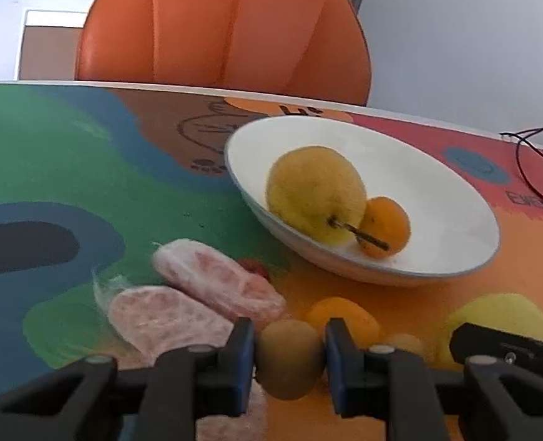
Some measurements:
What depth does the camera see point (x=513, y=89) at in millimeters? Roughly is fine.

Roughly 1114 millimetres

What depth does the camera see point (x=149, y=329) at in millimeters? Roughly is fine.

Roughly 201 millimetres

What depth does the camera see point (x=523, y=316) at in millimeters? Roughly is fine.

Roughly 199 millimetres

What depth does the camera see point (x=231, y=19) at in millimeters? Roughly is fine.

Roughly 730 millimetres

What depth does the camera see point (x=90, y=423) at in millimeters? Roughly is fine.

Roughly 74 millimetres

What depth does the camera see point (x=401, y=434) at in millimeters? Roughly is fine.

Roughly 67 millimetres

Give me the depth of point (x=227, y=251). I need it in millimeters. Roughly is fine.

Roughly 285 millimetres

